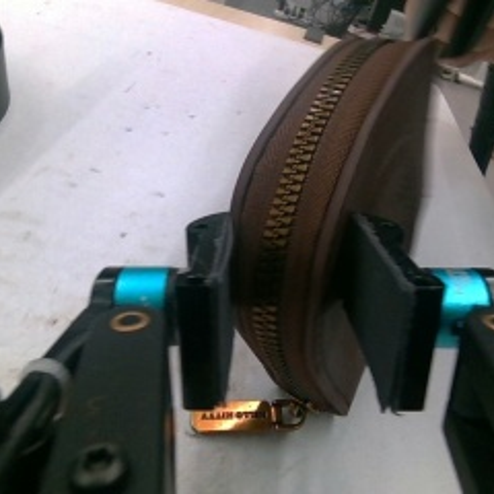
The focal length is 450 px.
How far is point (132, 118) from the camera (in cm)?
24.9
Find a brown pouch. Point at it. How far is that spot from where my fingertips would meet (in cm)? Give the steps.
Where the fingertips would meet: at (289, 276), depth ≈ 11.4 cm
Brown pouch: at (334, 163), depth ≈ 9.2 cm
Ahead = object depth - fingertip depth = 9.2 - 11.4 = -2.2 cm
Right of the fingertips ≈ 0.7 cm
Down from the fingertips ≈ -2.5 cm
Total distance = sqrt(ahead^2 + right^2 + down^2) = sqrt((-2.2)^2 + 0.7^2 + (-2.5)^2) = 3.4 cm
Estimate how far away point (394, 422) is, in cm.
14.9
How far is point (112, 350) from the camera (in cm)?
6.5
